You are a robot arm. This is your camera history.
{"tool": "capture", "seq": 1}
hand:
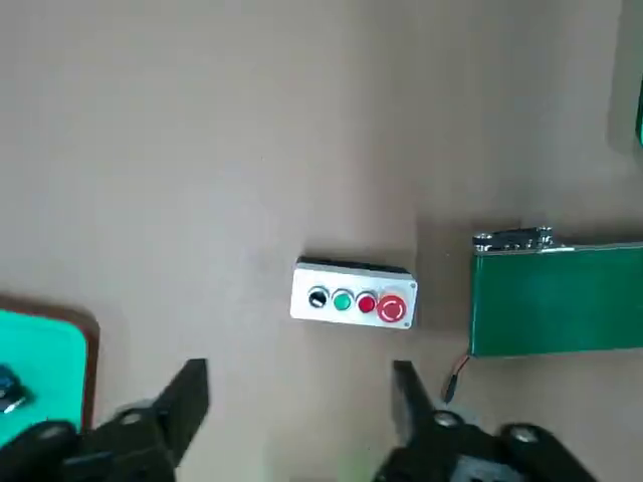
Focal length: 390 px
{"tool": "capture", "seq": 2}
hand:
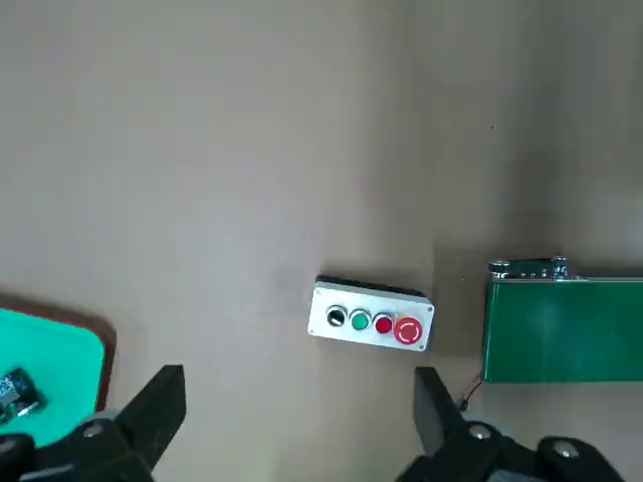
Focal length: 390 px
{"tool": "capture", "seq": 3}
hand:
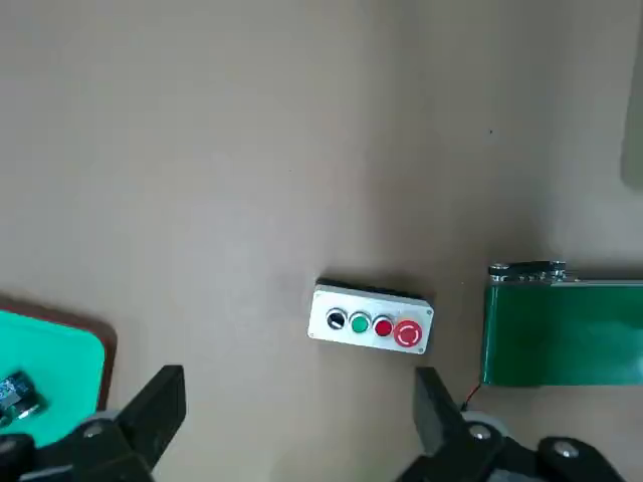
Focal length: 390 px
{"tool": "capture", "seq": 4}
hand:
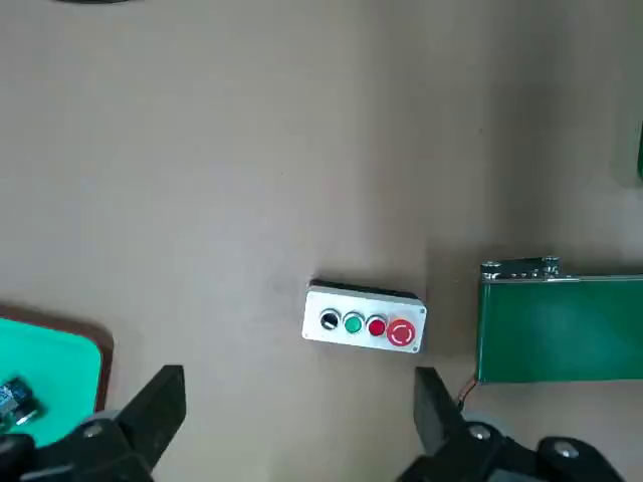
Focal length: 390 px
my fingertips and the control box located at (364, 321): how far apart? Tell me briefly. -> 400 millimetres in a straight line.
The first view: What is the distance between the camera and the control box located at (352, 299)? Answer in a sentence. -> The depth is 526 millimetres.
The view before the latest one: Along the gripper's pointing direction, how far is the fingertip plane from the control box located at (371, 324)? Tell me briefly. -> About 378 millimetres along the axis.
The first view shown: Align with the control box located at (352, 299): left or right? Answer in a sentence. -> Pretty sure it's right.
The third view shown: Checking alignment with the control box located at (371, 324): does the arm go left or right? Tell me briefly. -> Right, I think.
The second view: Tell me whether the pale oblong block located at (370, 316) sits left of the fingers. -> no
